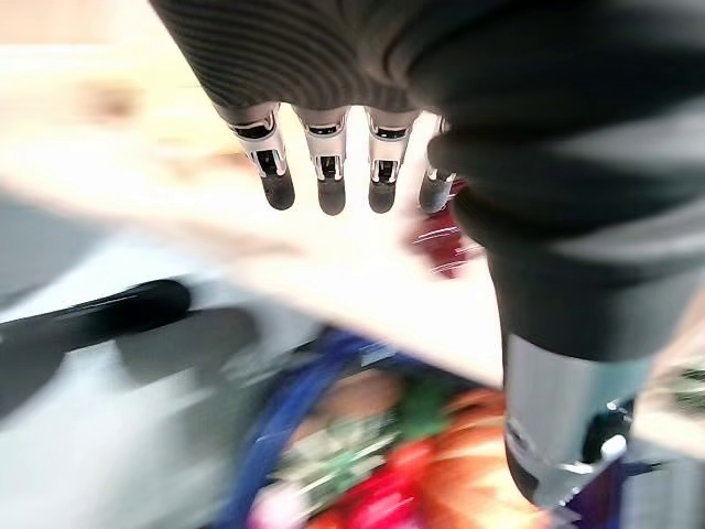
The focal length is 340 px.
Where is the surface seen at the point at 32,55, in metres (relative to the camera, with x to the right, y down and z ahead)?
(-0.131, -0.093, 0.137)

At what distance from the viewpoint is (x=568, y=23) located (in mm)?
40

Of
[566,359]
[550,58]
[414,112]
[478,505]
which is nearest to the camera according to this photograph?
[550,58]

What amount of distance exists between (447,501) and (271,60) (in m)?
0.467

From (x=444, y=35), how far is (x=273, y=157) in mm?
92

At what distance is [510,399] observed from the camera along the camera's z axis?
83mm

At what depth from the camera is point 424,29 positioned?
47 millimetres

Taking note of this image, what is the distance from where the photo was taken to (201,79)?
3.08 inches

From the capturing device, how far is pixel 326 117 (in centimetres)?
10.1

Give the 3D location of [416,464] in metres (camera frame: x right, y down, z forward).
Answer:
(0.073, 0.221, 0.435)

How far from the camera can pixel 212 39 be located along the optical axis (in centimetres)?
6.3

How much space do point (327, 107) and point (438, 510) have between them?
463 mm

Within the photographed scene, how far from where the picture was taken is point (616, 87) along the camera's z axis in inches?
1.61

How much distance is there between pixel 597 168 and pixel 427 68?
0.092 ft

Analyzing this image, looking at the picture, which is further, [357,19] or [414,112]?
[414,112]

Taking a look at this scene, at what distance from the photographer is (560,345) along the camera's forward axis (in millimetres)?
63

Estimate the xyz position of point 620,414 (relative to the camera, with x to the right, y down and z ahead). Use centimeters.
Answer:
(5.2, 2.5, 6.8)

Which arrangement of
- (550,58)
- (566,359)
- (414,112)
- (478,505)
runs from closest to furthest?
1. (550,58)
2. (566,359)
3. (414,112)
4. (478,505)

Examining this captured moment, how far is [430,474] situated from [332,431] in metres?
0.139

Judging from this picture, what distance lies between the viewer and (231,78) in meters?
0.074

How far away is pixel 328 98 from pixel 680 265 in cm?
7.1

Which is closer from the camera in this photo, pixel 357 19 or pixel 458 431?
pixel 357 19

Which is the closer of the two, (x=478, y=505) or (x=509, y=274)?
(x=509, y=274)
